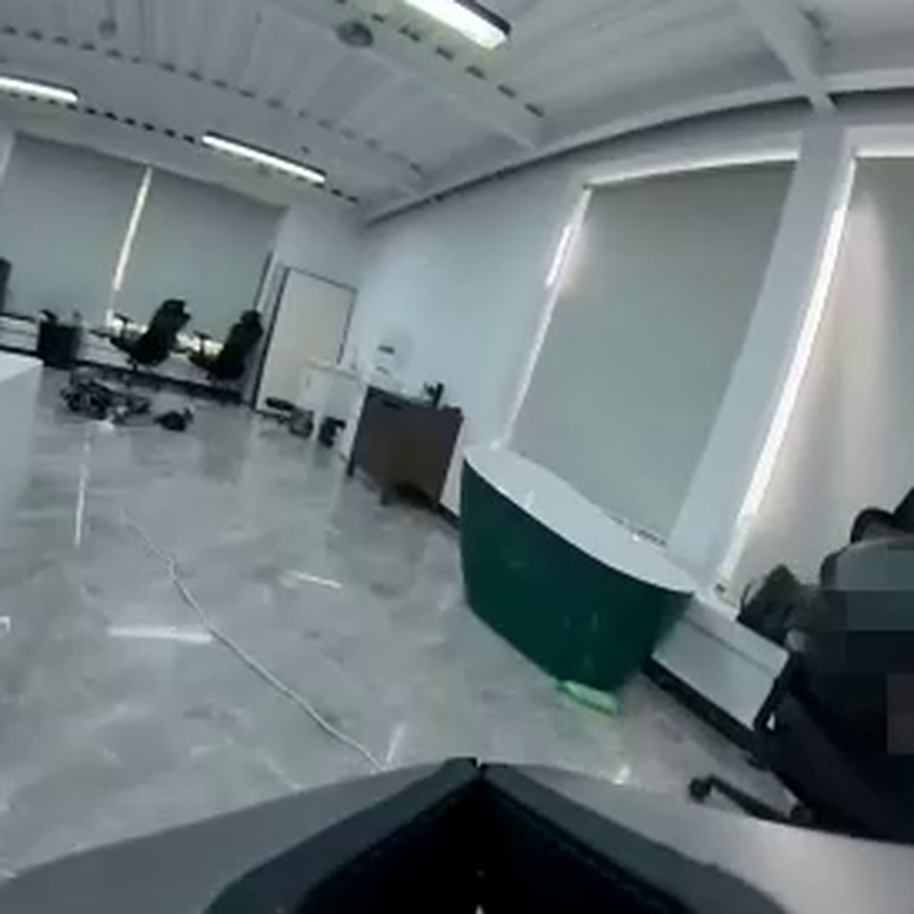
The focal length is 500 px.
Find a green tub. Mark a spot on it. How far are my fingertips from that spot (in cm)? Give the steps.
Where the fingertips would meet: at (509, 748), depth ~ 11.0 cm
Green tub: at (582, 558), depth ~ 174.3 cm
Forward = object depth - fingertip depth = 174.3 - 11.0 = 163.3 cm
Right of the fingertips ~ 37.2 cm
Down from the fingertips ~ 8.8 cm
Straight-line distance = sqrt(forward**2 + right**2 + down**2) = sqrt(163.3**2 + 37.2**2 + 8.8**2) = 167.7 cm
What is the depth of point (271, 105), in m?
3.55
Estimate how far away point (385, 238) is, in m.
5.35
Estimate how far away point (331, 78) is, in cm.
300.6
